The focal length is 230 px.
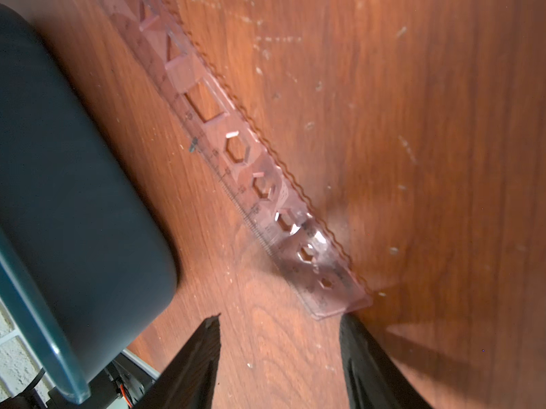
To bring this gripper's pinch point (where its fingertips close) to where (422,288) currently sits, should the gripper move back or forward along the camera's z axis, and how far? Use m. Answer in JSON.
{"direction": "back", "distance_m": 0.024}

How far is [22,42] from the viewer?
0.436 feet

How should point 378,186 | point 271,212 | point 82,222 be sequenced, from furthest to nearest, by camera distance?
point 82,222 > point 271,212 > point 378,186

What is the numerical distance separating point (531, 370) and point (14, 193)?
0.631 ft

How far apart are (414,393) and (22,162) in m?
0.17

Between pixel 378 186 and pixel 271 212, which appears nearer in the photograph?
pixel 378 186

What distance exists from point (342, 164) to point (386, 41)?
32 millimetres

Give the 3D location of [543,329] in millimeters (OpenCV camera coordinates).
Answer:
(73, 31, 58)

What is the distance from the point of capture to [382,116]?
6.3cm

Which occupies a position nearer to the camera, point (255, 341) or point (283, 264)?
point (283, 264)

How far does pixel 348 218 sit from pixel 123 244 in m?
0.12

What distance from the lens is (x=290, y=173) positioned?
85 millimetres

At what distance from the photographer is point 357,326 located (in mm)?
87

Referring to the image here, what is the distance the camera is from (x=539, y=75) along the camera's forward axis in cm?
4.5

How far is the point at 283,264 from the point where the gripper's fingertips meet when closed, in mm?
26

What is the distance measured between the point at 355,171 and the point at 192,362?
0.244ft

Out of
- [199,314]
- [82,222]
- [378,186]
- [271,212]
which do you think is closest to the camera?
[378,186]

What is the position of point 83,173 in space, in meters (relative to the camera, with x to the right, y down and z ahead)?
(-0.098, -0.015, 0.125)

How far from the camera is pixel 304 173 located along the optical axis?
0.268 feet

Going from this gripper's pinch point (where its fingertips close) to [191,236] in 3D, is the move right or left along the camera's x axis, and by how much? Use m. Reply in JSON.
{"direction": "left", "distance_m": 0.052}

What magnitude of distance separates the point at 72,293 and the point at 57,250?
19mm

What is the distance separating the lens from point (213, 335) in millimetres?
86

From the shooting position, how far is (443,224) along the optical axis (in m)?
0.06

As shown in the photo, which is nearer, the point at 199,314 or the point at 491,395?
the point at 491,395

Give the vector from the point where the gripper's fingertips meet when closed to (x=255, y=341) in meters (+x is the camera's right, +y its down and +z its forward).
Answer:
(-0.015, 0.022, 0.037)

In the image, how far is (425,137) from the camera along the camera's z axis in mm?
59

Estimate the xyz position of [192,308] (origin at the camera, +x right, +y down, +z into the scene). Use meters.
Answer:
(-0.054, 0.066, 0.161)
